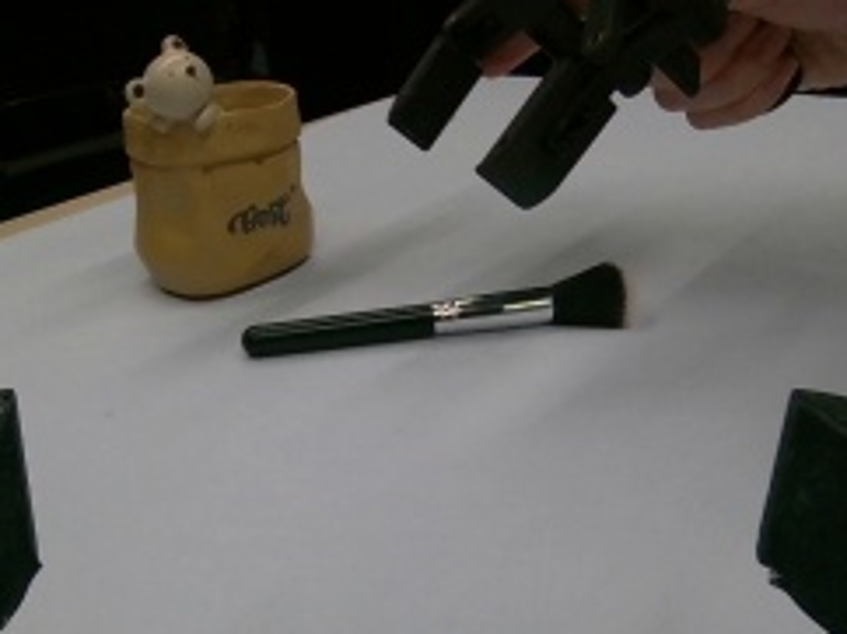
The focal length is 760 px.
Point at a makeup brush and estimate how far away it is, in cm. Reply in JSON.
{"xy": [582, 302], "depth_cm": 28.8}
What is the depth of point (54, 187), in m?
1.274
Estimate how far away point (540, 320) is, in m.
0.294
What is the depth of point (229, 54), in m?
1.258
